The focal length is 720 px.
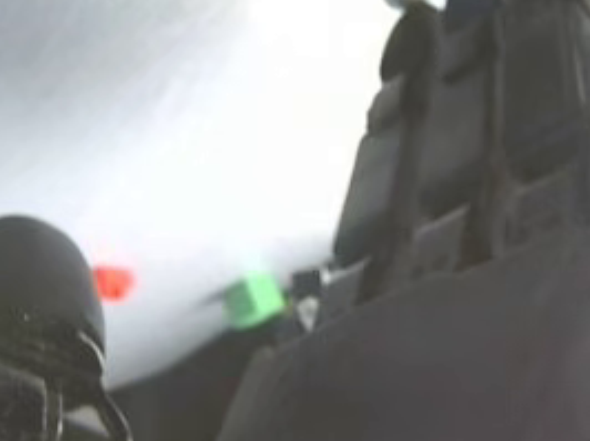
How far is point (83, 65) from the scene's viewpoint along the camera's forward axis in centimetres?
20.0

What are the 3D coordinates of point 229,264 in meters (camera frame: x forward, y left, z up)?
(0.464, 0.039, -0.027)

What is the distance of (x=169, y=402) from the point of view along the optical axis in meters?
0.72

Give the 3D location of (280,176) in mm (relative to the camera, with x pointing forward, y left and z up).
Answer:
(349, 7, 21)

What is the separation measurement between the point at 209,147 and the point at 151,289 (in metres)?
0.18

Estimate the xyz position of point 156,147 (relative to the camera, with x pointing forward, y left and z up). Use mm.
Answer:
(263, 48, 26)

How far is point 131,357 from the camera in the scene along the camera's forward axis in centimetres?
60.2

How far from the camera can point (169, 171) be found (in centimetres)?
28.8

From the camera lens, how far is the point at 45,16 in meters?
0.17

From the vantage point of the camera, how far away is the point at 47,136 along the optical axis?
8.94 inches

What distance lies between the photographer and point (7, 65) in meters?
0.19

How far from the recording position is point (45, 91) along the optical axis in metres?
0.20

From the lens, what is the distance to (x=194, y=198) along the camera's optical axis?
12.93 inches
